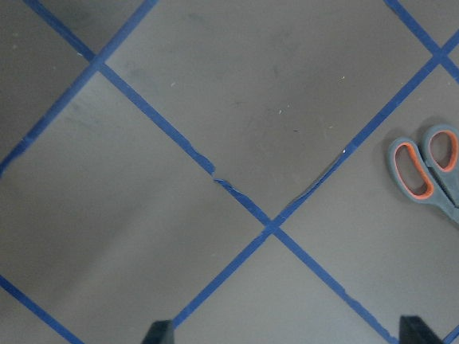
<question>Compute the up-down displacement of the scissors at column 443, row 193 from the gripper's pointing axis in the gripper's own frame. [centimeters] Round it. Reply in plain English.</question>
<answer>Target offset 3 cm up.</answer>
<question>Determine the axial distance between the fingertips and the scissors at column 443, row 193. [centimeters] Round it. Reply in plain English.</question>
<answer>Looks like 23 cm.</answer>
<question>Lateral offset, tool tip to the scissors at column 443, row 193? [centimeters] Round it. Reply in plain English.</question>
<answer>Something like 18 cm to the right.</answer>
